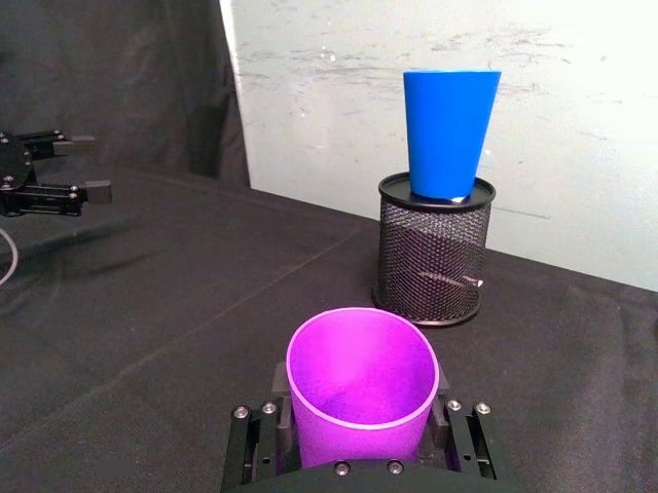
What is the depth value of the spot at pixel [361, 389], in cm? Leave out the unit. 17.1
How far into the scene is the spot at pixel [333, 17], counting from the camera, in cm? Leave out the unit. 75.2
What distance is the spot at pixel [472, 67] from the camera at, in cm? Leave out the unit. 62.4
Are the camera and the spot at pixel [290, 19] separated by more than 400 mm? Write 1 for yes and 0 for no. 1
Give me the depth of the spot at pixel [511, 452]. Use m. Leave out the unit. 0.209
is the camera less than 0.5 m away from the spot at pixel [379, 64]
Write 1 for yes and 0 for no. 0
